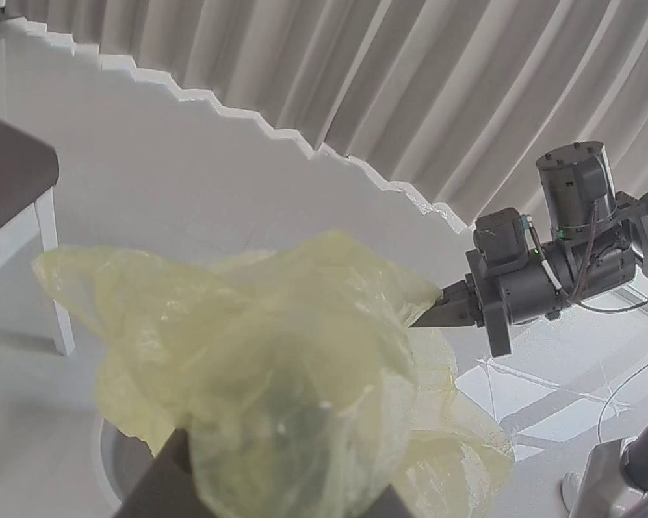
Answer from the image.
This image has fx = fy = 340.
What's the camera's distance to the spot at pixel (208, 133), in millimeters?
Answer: Roughly 1151 millimeters.
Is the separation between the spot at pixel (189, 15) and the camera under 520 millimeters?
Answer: no
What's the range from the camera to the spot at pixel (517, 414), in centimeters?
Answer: I'd estimate 92.8 centimeters.
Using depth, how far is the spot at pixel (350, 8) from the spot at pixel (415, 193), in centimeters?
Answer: Just about 84.9 centimeters.
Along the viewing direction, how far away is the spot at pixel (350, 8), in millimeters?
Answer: Roughly 992 millimeters.
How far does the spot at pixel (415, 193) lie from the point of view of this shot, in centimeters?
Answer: The depth is 152.9 centimeters.
